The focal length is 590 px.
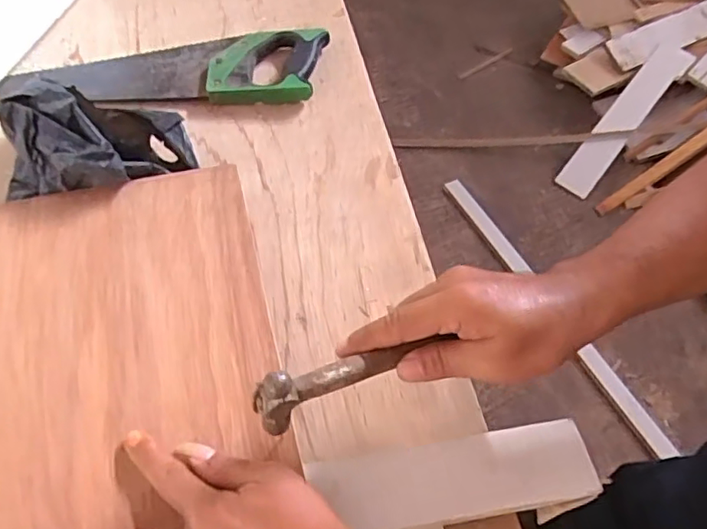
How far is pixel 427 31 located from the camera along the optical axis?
6.003ft

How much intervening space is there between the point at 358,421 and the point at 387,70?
1.422 m

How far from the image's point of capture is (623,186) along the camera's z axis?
4.780 feet

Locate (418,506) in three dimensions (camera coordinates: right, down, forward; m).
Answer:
(0.044, 0.167, 0.425)

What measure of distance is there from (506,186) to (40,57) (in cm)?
113.6

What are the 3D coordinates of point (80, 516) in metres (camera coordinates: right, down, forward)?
(-0.182, 0.167, 0.390)

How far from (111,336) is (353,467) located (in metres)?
0.211

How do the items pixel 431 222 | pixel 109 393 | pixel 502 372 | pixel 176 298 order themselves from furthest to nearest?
pixel 431 222
pixel 176 298
pixel 109 393
pixel 502 372

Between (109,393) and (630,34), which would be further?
(630,34)

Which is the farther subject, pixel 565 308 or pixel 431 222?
pixel 431 222

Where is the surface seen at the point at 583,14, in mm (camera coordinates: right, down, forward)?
(612, -673, 1590)

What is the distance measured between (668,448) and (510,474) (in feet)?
3.127

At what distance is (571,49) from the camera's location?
1.626m

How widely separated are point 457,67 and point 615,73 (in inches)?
16.73

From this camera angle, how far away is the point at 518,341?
37.7 centimetres

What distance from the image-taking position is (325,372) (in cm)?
38.3

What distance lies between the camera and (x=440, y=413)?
50.6 cm

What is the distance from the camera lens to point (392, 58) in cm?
176.0

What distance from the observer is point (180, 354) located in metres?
0.453

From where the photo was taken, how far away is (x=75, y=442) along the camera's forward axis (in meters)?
0.413

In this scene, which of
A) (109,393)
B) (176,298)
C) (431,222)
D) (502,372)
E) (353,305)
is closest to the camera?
(502,372)

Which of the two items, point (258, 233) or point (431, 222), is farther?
point (431, 222)

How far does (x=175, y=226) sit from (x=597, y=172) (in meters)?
1.252
